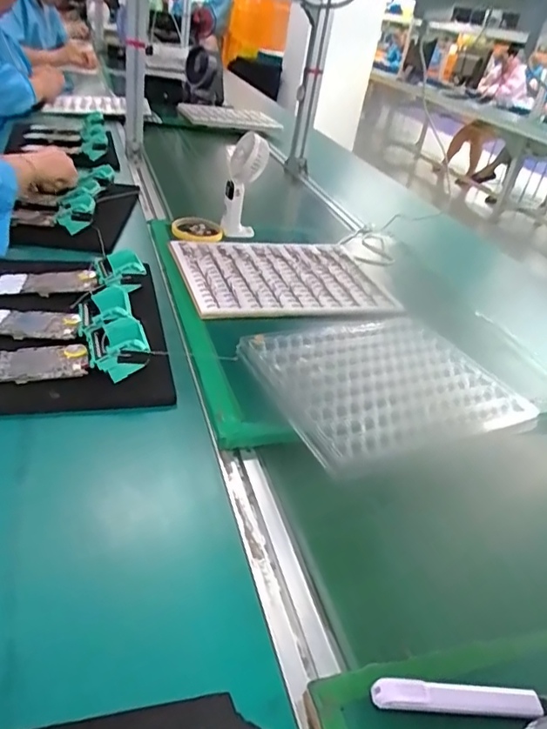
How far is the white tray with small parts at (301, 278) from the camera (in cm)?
87.7
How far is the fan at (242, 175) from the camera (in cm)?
97.3
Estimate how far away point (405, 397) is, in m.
0.65
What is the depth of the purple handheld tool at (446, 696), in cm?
34.6
